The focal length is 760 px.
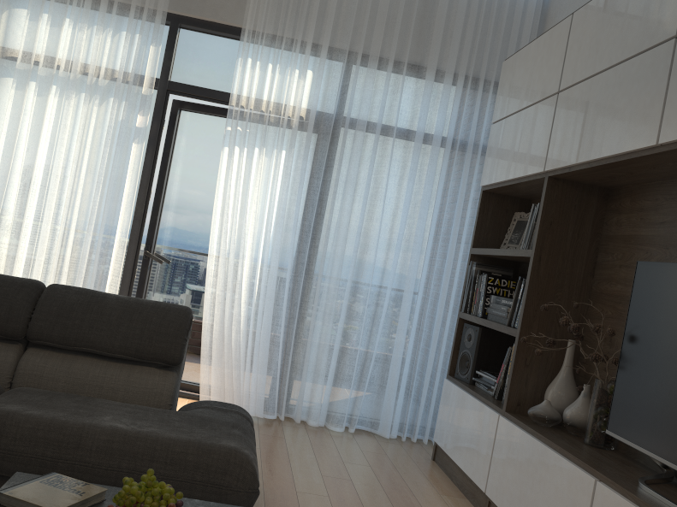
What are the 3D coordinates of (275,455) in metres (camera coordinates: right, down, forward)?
(-0.34, 1.08, 4.07)

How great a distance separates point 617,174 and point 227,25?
9.34 feet

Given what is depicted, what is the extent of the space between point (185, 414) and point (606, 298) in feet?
6.47

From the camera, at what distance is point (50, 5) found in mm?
4634

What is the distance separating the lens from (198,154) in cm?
522

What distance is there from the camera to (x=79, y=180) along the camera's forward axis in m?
4.82

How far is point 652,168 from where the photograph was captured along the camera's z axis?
3021mm

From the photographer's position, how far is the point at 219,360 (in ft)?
14.8

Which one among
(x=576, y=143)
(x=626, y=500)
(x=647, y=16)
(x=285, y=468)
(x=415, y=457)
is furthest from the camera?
(x=415, y=457)

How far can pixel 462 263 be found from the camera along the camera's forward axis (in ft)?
16.9

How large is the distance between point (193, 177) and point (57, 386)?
8.05 ft

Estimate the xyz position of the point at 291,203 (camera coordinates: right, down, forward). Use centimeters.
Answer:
(-30, -32, 486)

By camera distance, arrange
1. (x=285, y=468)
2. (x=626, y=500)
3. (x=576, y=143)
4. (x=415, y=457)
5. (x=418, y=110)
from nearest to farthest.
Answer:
(x=626, y=500) < (x=576, y=143) < (x=285, y=468) < (x=415, y=457) < (x=418, y=110)

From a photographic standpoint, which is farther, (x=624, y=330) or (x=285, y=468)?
(x=285, y=468)

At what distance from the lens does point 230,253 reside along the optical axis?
4.69 meters

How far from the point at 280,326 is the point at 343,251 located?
624mm

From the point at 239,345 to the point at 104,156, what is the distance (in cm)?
146

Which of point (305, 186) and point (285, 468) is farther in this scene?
point (305, 186)

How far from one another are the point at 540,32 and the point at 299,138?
178 cm

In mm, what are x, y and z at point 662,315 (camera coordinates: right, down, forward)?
(1182, 225, 2818)

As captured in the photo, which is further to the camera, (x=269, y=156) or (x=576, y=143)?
(x=269, y=156)

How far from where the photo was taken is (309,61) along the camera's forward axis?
498 cm

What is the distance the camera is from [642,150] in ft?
9.26
